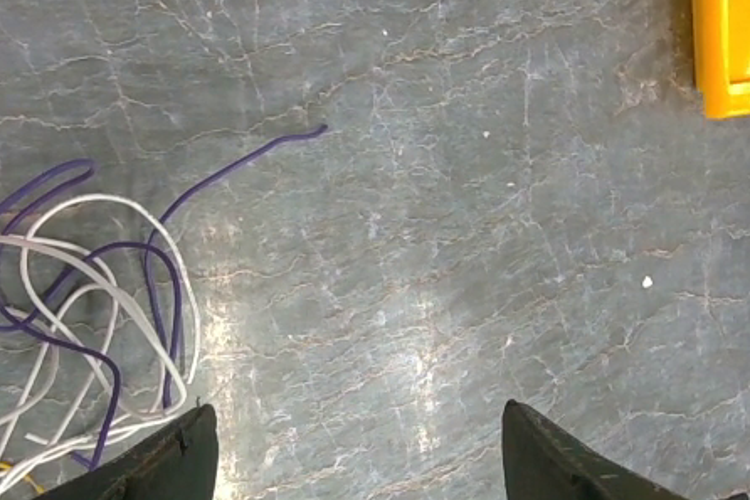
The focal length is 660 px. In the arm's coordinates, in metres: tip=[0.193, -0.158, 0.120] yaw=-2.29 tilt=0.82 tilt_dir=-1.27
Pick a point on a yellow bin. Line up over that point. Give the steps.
Yellow bin: pixel (744, 76)
Spot straight below the gripper: (212, 340)
Error right in the picture ≈ 0.243 m
Error up in the picture ≈ 0.108 m
Picture right, in the arm's axes = (cos(yaw), sin(yaw)) = (cos(-2.29), sin(-2.29)) = (-0.659, -0.752)
Picture up, in the arm's axes = (-sin(yaw), cos(yaw)) = (0.752, -0.659)
Move = error right × picture right + error up × picture up = 0.243 × (-0.659, -0.752) + 0.108 × (0.752, -0.659) = (-0.079, -0.254) m
Goal = tip + move = (0.193, -0.158) + (-0.079, -0.254) = (0.114, -0.412) m
Distance to move = √((-0.079)² + (-0.254)²) = 0.266 m
Lined up already (within 0.02 m)? 0.266 ≥ 0.02, so no
